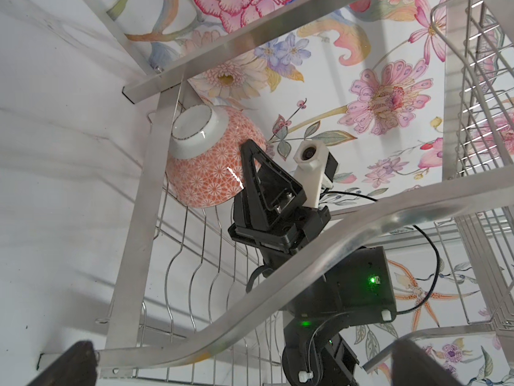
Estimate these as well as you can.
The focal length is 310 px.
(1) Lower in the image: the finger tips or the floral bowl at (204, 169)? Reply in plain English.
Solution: In the image, the finger tips appear lower than the floral bowl at (204, 169).
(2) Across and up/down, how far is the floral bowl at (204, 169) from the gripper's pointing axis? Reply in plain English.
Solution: Shift 0.038 m left and 0.031 m down.
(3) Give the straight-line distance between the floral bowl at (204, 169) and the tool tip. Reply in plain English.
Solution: 0.209 m.
